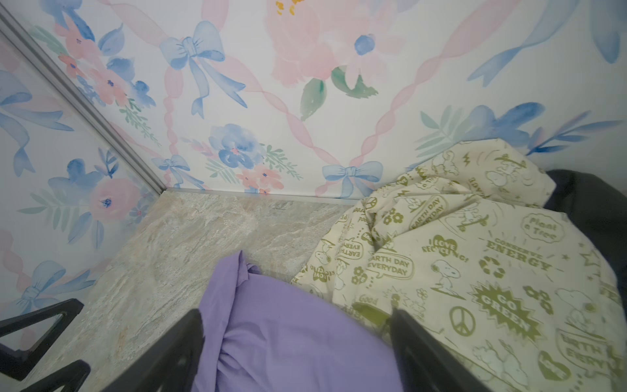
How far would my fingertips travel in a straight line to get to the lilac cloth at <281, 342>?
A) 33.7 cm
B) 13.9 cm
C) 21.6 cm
A)
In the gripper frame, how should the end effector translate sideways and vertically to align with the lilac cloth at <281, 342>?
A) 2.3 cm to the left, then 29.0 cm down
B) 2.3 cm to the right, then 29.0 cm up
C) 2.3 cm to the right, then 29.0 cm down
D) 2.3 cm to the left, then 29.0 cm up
A)
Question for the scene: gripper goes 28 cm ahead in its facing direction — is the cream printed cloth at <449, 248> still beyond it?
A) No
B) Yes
A)
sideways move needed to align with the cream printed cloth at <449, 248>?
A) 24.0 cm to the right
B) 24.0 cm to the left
A)
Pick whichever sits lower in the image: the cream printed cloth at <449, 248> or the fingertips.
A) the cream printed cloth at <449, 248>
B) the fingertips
B)
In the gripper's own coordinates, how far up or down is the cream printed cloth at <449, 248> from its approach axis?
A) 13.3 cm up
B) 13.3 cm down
B)
